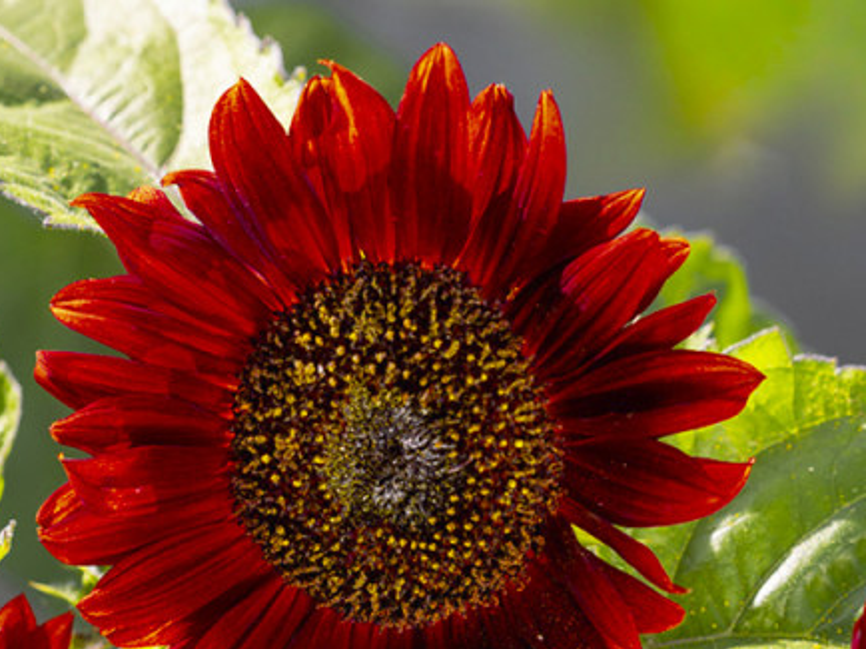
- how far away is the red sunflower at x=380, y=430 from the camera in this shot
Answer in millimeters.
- 362 mm.
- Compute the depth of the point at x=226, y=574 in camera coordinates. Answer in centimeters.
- 37.1 cm.
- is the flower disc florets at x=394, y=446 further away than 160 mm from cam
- Yes.
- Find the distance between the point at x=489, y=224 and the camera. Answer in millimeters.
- 346 mm.
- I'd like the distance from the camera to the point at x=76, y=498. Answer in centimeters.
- 34.7 cm.
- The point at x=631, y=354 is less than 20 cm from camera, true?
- No.
